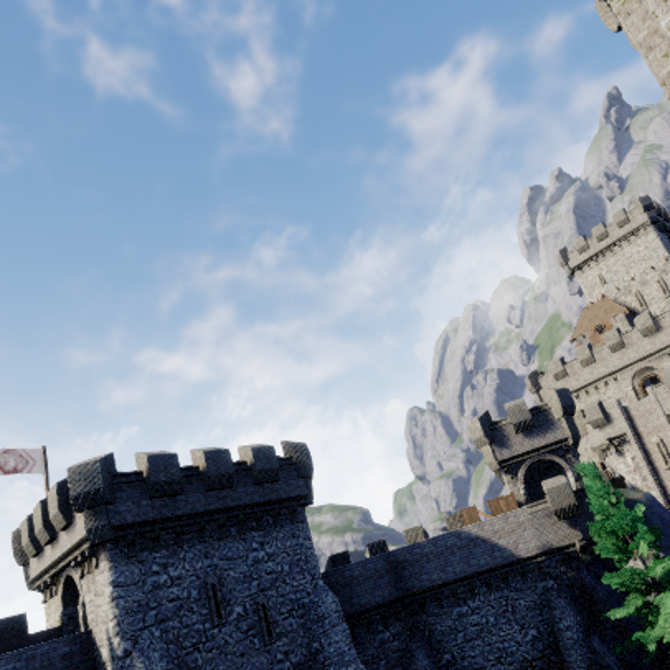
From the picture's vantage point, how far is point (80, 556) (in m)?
21.9

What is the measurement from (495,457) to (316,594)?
15.1m

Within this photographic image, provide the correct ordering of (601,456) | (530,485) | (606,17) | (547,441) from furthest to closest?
(601,456), (530,485), (547,441), (606,17)

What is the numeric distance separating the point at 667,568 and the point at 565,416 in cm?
1306

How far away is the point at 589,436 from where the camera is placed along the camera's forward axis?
45.7 metres

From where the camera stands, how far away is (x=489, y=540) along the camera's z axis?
92.4ft

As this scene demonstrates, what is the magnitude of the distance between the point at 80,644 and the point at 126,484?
257 inches

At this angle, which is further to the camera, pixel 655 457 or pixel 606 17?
pixel 655 457

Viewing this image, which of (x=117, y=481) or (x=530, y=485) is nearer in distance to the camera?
(x=117, y=481)

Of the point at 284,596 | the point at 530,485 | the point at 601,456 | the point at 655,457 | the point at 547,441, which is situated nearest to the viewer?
the point at 284,596

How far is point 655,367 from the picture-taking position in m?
44.4

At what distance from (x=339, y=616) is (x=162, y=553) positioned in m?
9.20

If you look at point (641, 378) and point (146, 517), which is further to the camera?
point (641, 378)

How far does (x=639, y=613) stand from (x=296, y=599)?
15.6m

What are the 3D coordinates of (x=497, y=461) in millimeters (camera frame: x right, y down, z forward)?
(10756, 8447, 33264)

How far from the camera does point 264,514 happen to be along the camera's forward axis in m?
25.7

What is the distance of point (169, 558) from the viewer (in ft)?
72.0

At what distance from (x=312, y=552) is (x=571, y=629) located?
14.0 meters

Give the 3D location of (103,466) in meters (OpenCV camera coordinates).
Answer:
(-9.16, 5.39, 21.51)

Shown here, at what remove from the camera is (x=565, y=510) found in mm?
26816

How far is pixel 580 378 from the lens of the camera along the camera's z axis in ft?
161

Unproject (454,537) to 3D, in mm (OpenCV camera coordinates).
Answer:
(6936, 11766, 28893)

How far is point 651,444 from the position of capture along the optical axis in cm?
4047
